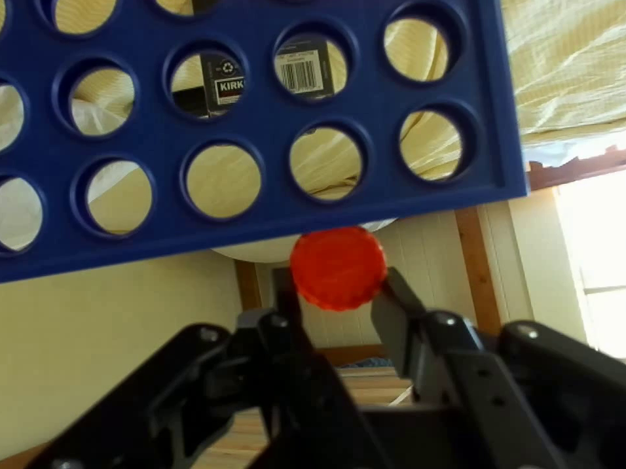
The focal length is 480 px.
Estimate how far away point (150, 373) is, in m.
0.10
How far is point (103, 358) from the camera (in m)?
1.55
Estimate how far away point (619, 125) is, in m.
1.01
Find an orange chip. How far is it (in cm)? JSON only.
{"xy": [336, 260], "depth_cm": 15.5}
